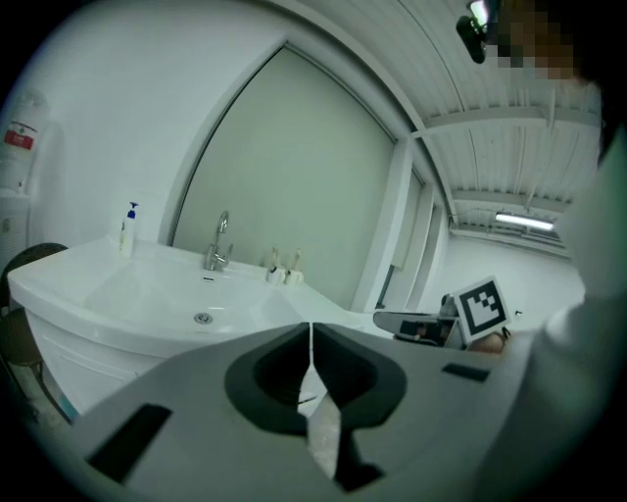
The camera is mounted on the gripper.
Kindly provide the distance between the surface at 308,227 and the surface at 401,251. (in metres) No need to be exact. Answer in a sentence. -> The real-world distance between the surface at 308,227 and the surface at 401,251 is approximately 1.54 metres.
dist the surface at 337,275 to the surface at 225,203? (in metres) No need to be exact. Answer in a sentence. -> Measured point to point, the surface at 337,275 and the surface at 225,203 are 1.00 metres apart.
What depth does the camera see the surface at 279,314 at? (in metres) No need to be exact. Answer in a sentence. -> The estimated depth of the surface at 279,314 from the camera is 0.55 metres.
How far from the camera would you say the surface at 354,323 is? (in metres) No need to be exact. Answer in a sentence. -> The surface at 354,323 lies at roughly 0.51 metres from the camera.
What distance separates the surface at 308,227 from the camera? (in metres) No need to be exact. Answer in a sentence. -> The distance from the camera to the surface at 308,227 is 1.02 metres.
What's the camera-distance offset of the surface at 401,251 beyond the surface at 225,203? (in metres) No need to be exact. Answer in a sentence. -> Relative to the camera, the surface at 401,251 is deeper than the surface at 225,203 by 1.18 metres.
Give me the direct distance from the surface at 279,314 to the surface at 354,323. (in metres) No need to be exact. Answer in a sentence. -> Measured in 3D, the distance from the surface at 279,314 to the surface at 354,323 is 0.29 metres.
